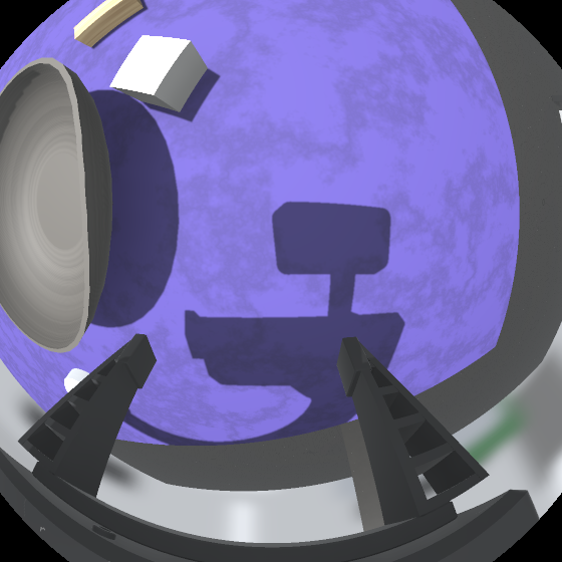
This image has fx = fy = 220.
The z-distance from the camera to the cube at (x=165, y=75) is 2.0 inches.
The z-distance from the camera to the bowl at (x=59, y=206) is 3.5 inches.
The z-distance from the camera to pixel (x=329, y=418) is 7.6 inches.
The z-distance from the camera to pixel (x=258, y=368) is 6.0 inches.
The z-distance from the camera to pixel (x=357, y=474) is 38.5 inches.
